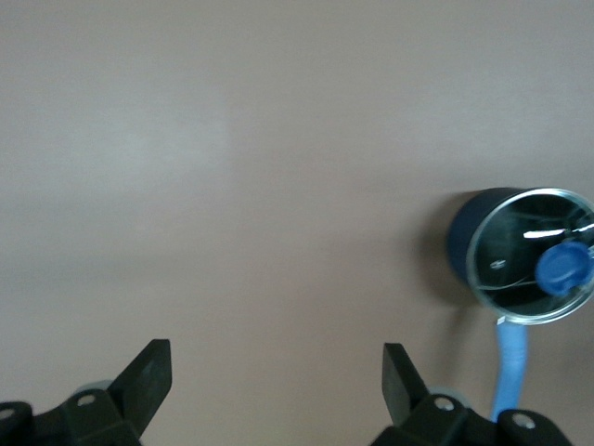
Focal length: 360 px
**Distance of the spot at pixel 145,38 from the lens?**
About 47.9 cm.

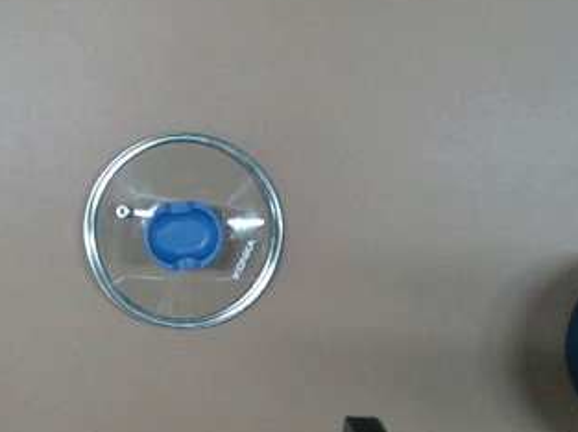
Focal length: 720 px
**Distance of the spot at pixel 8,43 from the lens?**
About 59.6 cm.

